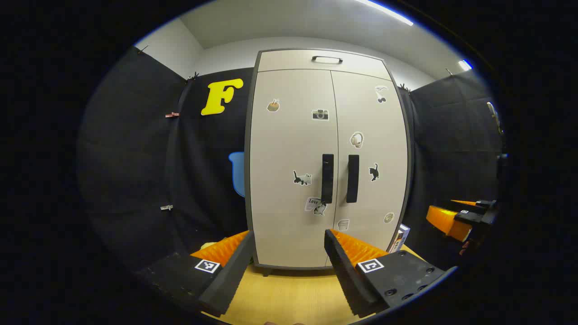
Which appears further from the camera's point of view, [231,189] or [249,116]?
[231,189]

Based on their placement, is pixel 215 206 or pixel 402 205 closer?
pixel 402 205

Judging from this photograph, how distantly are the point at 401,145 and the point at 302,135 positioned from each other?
31.4 cm

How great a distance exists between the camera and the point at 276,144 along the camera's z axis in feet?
1.318

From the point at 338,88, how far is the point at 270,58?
0.972ft

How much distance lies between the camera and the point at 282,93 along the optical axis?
1.306 ft

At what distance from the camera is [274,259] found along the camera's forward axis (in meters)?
0.429

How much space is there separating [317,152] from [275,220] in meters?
0.262

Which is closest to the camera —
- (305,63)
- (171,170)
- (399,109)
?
(399,109)

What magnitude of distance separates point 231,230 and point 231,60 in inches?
57.99

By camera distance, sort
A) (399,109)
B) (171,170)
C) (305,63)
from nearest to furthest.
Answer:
1. (399,109)
2. (305,63)
3. (171,170)

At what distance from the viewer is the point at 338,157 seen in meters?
0.382

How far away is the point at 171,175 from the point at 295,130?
895 millimetres

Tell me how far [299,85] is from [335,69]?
0.515 feet

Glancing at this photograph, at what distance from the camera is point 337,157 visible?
385 millimetres

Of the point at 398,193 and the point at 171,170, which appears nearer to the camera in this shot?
the point at 398,193

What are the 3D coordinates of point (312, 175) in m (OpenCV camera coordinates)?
(0.068, 0.037, 0.396)

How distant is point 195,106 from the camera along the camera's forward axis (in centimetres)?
79.5

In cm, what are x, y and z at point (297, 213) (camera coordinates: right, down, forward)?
(3.0, 16.6, 40.6)

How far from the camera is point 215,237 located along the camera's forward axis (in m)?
0.820

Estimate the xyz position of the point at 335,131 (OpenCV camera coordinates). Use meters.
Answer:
(0.136, -0.105, 0.386)

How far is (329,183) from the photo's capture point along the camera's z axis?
0.358 m

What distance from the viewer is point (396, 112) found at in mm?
339
